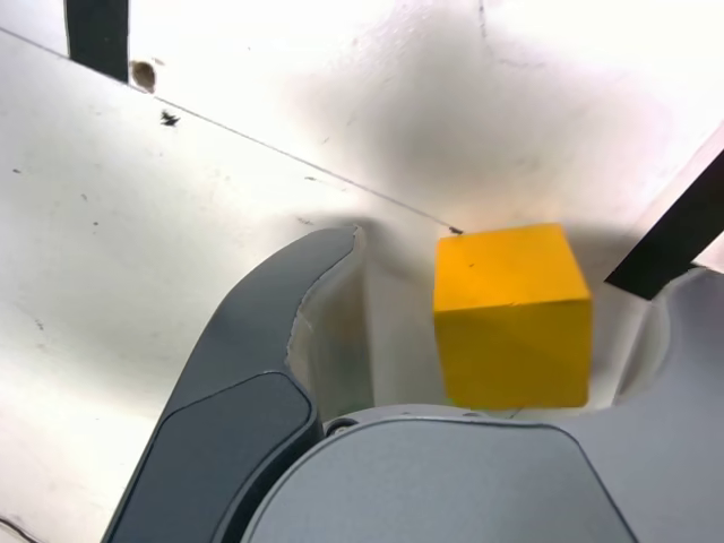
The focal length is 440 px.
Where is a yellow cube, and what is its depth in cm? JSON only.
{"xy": [514, 311], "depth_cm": 10.8}
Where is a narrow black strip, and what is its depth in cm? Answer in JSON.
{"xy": [96, 23], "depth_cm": 13.1}
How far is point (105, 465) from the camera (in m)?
0.283
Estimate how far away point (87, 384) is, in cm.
23.6
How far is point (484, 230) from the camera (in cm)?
14.5
